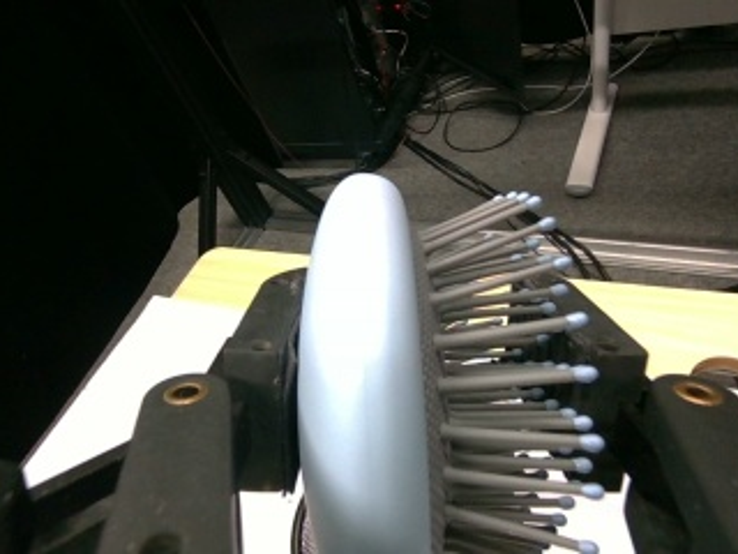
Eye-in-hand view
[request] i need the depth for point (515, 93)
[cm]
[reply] 160.6
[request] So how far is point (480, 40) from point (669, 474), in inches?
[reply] 68.5
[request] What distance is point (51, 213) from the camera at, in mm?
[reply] 1106
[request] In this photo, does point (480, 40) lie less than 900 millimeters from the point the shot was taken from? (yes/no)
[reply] no
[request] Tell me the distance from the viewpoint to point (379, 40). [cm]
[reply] 170.2
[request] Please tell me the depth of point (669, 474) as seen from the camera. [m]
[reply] 0.062
